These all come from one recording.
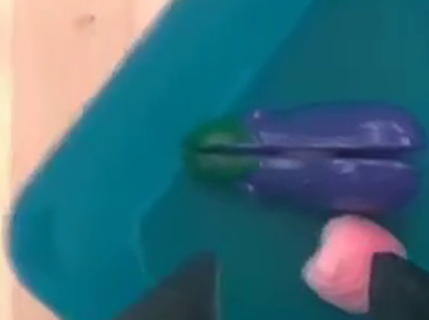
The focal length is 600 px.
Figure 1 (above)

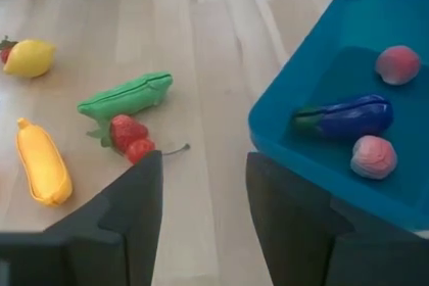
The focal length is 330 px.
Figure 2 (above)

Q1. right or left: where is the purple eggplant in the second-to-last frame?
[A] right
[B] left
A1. A

